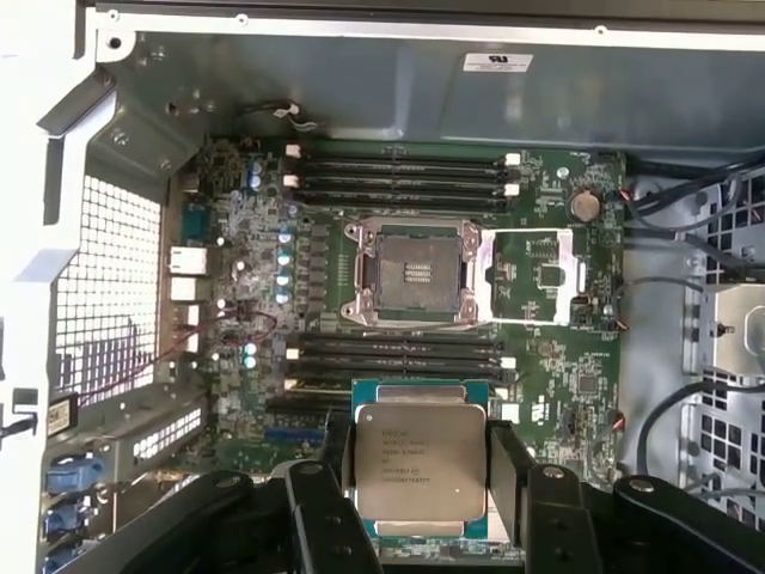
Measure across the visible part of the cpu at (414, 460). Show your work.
Real size ≈ 5.1 cm
Opposite edges: (414, 534), (415, 379)
Apparent size = √((415 − 414)² + (534 − 379)²) = 155 px
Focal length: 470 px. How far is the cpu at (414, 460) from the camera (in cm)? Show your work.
Distance = focal length × real size / apparent size = 470 × 5.1 / 155 = 15.5 cm
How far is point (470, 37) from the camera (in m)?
0.180
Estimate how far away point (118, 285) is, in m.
0.250
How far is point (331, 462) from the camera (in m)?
0.124
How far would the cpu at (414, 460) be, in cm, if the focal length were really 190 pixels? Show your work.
Distance = focal length × real size / apparent size = 190 × 5.1 / 155 = 6.3 cm
